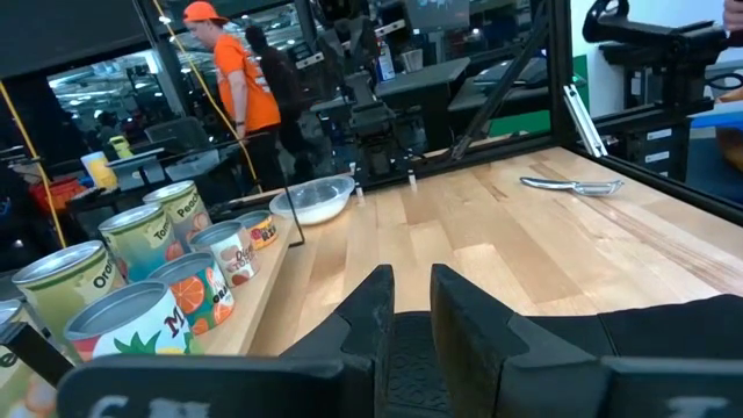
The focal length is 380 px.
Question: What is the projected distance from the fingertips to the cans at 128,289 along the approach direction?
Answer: Roughly 145 mm

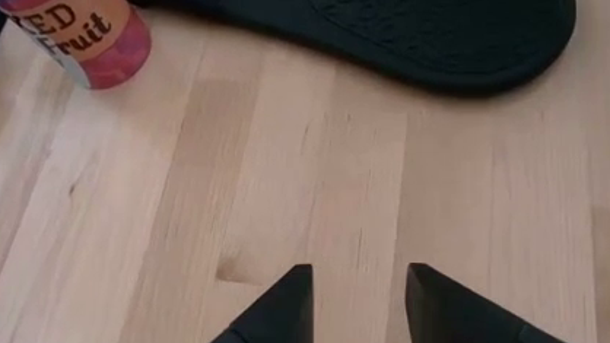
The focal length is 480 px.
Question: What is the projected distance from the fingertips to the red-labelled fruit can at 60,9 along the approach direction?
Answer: Roughly 196 mm

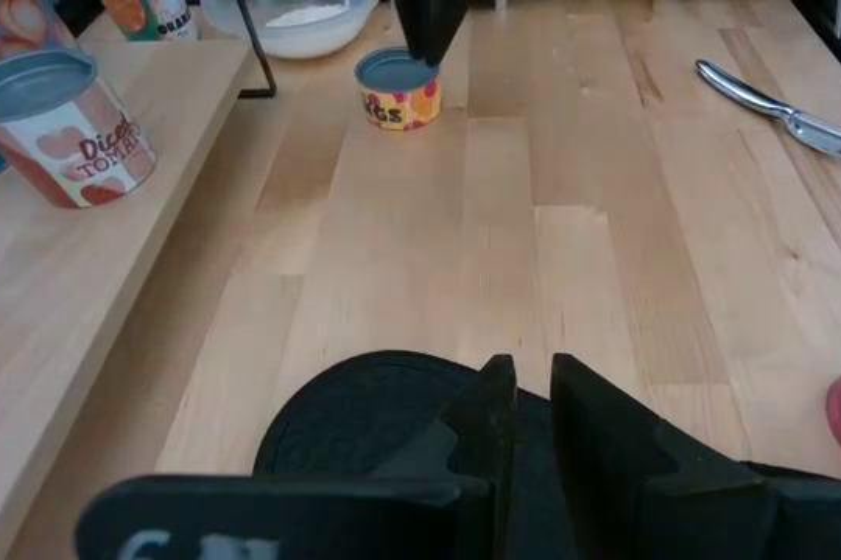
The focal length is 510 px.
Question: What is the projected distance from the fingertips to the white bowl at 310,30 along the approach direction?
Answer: Roughly 375 mm

